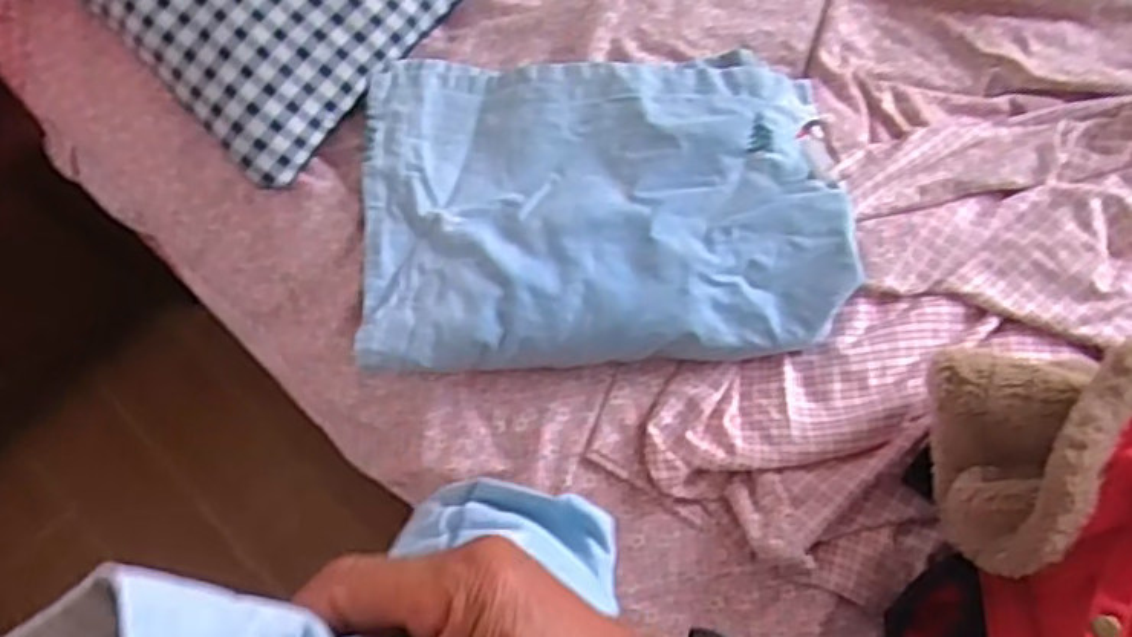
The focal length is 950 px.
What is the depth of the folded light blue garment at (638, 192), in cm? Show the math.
Opposite edges: (363, 218), (850, 205)
Real size ≈ 37.2 cm
Size in the image = sqrt((850 - 363)^2 + (218 - 205)^2) = 487 px
Depth = focal length * real size / size in the image = 950 * 37.2 / 487 = 72.6 cm
